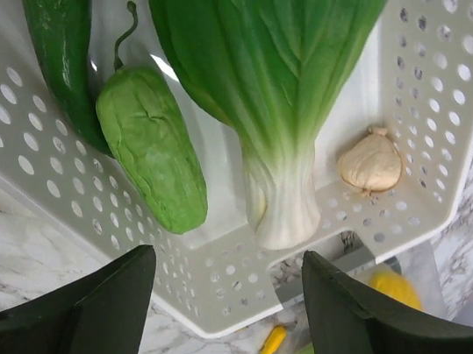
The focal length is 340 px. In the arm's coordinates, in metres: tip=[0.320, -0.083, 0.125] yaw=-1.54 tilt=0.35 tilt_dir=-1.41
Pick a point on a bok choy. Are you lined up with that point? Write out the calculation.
Bok choy: pixel (264, 79)
Spot straight below the gripper: (187, 164)
Offset right in the image ~ 0.034 m
Offset up in the image ~ 0.055 m
Image right, in the arm's axes = (cos(yaw), sin(yaw)) = (cos(-1.54), sin(-1.54)) = (0.031, -1.000)
Image up, in the arm's axes = (-sin(yaw), cos(yaw)) = (1.000, 0.031)
Move = offset right * image right + offset up * image up = 0.034 * (0.031, -1.000) + 0.055 * (1.000, 0.031) = (0.056, -0.032) m
Goal = tip + move = (0.320, -0.083) + (0.056, -0.032) = (0.376, -0.115) m
Length of the move = sqrt(0.056**2 + (-0.032)**2) = 0.064 m
Lined up (within 0.02 m)? 0.064 >= 0.02, so no
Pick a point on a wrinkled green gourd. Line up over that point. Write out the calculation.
Wrinkled green gourd: pixel (150, 145)
Spot straight below the gripper: (187, 164)
Offset right in the image ~ -0.017 m
Offset up in the image ~ 0.019 m
Image right, in the arm's axes = (cos(yaw), sin(yaw)) = (cos(-1.54), sin(-1.54)) = (0.031, -1.000)
Image up, in the arm's axes = (-sin(yaw), cos(yaw)) = (1.000, 0.031)
Move = offset right * image right + offset up * image up = -0.017 * (0.031, -1.000) + 0.019 * (1.000, 0.031) = (0.018, 0.018) m
Goal = tip + move = (0.320, -0.083) + (0.018, 0.018) = (0.338, -0.065) m
Length of the move = sqrt(0.018**2 + 0.018**2) = 0.025 m
Lined up already (within 0.02 m)? 0.025 >= 0.02, so no
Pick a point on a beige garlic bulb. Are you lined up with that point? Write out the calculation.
Beige garlic bulb: pixel (369, 162)
Spot straight below the gripper: (187, 164)
Offset right in the image ~ 0.136 m
Offset up in the image ~ -0.039 m
Image right, in the arm's axes = (cos(yaw), sin(yaw)) = (cos(-1.54), sin(-1.54)) = (0.031, -1.000)
Image up, in the arm's axes = (-sin(yaw), cos(yaw)) = (1.000, 0.031)
Move = offset right * image right + offset up * image up = 0.136 * (0.031, -1.000) + (-0.039) * (1.000, 0.031) = (-0.035, -0.137) m
Goal = tip + move = (0.320, -0.083) + (-0.035, -0.137) = (0.285, -0.220) m
Length of the move = sqrt((-0.035)**2 + (-0.137)**2) = 0.141 m
Lined up (within 0.02 m)? 0.141 >= 0.02, so no
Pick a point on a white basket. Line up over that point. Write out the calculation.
White basket: pixel (220, 307)
Spot straight below the gripper: (187, 164)
Offset right in the image ~ 0.006 m
Offset up in the image ~ -0.127 m
Image right, in the arm's axes = (cos(yaw), sin(yaw)) = (cos(-1.54), sin(-1.54)) = (0.031, -1.000)
Image up, in the arm's axes = (-sin(yaw), cos(yaw)) = (1.000, 0.031)
Move = offset right * image right + offset up * image up = 0.006 * (0.031, -1.000) + (-0.127) * (1.000, 0.031) = (-0.127, -0.010) m
Goal = tip + move = (0.320, -0.083) + (-0.127, -0.010) = (0.193, -0.093) m
Length of the move = sqrt((-0.127)**2 + (-0.010)**2) = 0.127 m
Lined up already (within 0.02 m)? 0.127 >= 0.02, so no
